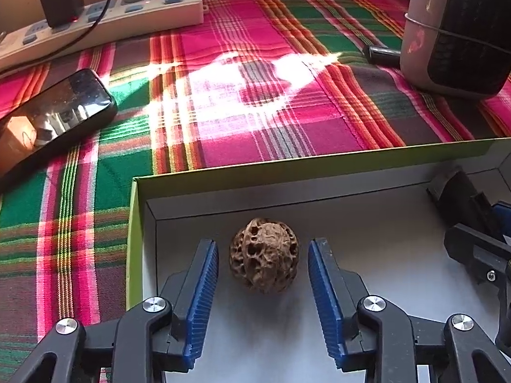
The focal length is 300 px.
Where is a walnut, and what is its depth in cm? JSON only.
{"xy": [263, 251], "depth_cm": 10.9}
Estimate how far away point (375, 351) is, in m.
0.063
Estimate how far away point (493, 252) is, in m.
0.106
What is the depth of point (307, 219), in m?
0.146
